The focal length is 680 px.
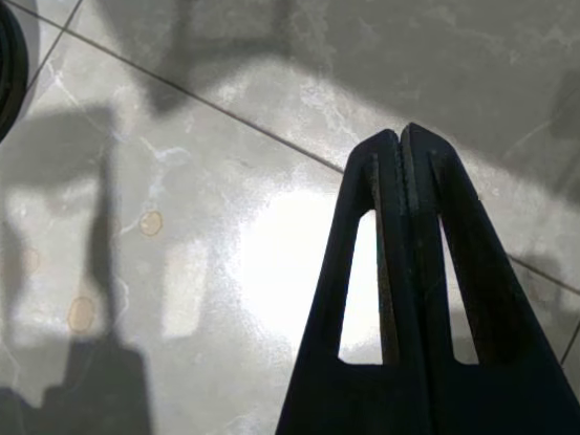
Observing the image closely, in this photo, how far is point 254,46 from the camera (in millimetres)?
681

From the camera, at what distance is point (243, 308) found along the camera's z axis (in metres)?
0.661

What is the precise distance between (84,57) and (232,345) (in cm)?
33.2

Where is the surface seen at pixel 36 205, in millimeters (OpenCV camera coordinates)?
(-253, -12, 704)

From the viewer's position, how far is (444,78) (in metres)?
0.647

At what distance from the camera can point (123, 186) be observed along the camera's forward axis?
2.267 ft

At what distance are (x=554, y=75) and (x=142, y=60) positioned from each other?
1.356 ft

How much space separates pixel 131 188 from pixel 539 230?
15.74 inches

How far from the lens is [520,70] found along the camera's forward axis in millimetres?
635

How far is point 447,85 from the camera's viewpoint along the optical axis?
64.6 cm

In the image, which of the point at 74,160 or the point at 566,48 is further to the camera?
the point at 74,160

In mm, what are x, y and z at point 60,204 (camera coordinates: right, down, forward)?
(-228, -13, 700)

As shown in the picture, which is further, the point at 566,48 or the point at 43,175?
the point at 43,175

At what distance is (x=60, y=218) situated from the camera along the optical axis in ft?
2.291

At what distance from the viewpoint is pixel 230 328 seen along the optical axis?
2.170 ft

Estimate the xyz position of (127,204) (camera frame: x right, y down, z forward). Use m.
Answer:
(-0.159, -0.013, 0.689)

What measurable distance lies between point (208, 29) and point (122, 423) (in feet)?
1.298

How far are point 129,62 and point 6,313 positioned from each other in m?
0.279

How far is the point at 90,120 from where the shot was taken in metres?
0.702

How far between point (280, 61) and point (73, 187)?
0.243m
